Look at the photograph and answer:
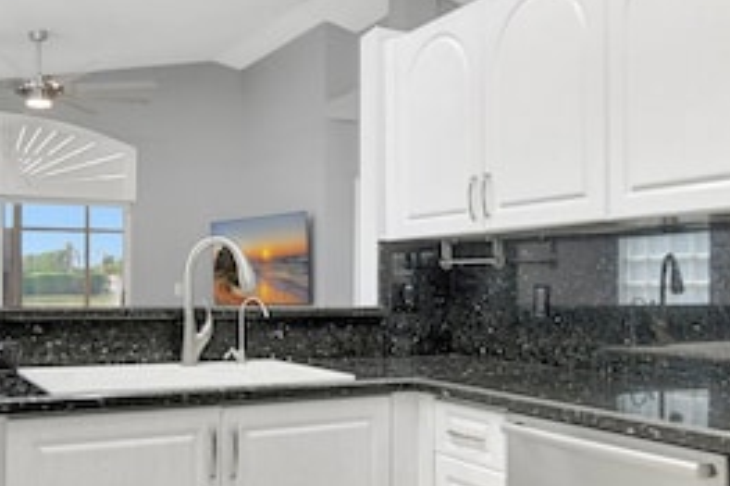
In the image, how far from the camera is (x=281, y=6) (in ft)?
21.1

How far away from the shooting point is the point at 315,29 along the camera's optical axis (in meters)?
7.34

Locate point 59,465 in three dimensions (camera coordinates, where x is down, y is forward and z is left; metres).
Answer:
(0.50, 1.85, 0.69)

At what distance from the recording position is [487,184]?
8.63ft

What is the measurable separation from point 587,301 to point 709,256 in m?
0.44

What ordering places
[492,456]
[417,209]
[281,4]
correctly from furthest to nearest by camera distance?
[281,4], [417,209], [492,456]

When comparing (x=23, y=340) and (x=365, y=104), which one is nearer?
(x=23, y=340)

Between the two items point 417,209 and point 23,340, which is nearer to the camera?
point 23,340

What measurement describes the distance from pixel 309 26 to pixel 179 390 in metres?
5.71

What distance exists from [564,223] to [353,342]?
0.94m

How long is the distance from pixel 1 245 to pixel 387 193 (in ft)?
20.6

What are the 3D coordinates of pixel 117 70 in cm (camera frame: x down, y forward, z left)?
(-165, 825, 240)

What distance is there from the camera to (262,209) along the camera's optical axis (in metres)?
8.25

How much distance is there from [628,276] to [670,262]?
0.15m

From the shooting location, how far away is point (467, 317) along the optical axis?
10.4 feet

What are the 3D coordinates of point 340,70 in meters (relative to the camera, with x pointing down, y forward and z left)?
(-1.39, 7.15, 0.23)

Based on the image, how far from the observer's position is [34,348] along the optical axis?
7.87 ft

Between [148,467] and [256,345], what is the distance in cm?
86

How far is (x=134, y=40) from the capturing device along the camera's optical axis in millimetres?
6968

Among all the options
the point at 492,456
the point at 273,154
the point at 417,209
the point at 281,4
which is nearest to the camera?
the point at 492,456

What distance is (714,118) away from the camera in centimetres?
203

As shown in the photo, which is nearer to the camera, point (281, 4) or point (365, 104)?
point (365, 104)

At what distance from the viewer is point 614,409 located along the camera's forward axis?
1832 mm
